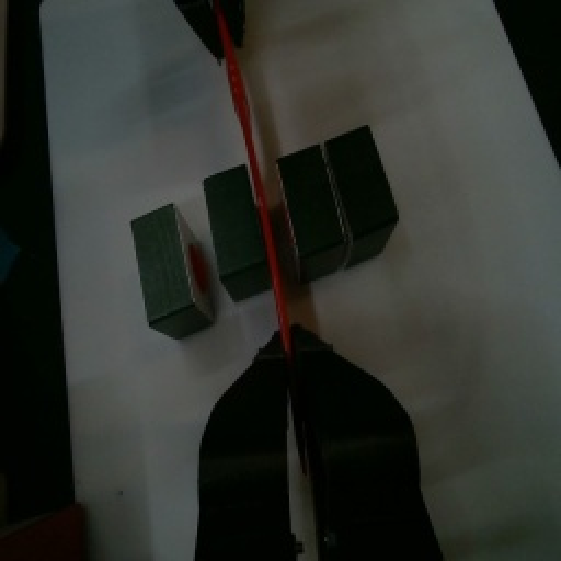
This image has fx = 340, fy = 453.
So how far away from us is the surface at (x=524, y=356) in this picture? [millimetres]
145
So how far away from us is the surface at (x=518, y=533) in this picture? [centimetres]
13.2
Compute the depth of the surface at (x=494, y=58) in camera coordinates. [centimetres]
17.5
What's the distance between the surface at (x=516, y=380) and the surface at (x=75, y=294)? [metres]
0.209
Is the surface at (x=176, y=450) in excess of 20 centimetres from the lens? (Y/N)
N
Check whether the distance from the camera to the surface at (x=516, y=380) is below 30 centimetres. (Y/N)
Y
